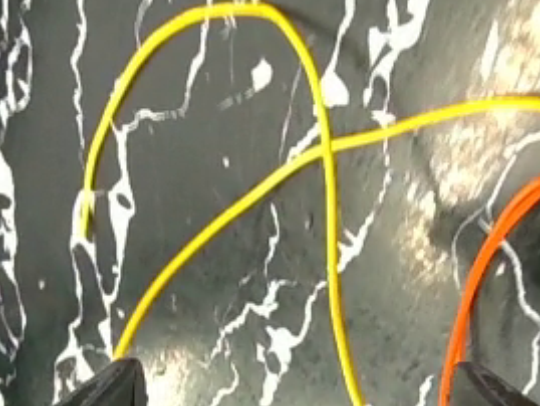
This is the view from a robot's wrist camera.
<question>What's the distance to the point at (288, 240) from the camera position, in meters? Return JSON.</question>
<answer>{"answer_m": 0.203}</answer>
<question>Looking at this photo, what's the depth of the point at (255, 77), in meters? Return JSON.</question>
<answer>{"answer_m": 0.199}</answer>
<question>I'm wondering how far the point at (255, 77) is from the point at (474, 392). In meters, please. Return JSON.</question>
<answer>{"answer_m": 0.104}</answer>
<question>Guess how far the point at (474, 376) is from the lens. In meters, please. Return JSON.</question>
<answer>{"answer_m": 0.128}</answer>
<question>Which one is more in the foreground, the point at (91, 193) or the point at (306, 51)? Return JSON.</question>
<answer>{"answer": "point at (306, 51)"}</answer>
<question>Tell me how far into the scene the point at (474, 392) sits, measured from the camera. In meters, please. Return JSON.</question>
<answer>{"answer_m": 0.123}</answer>
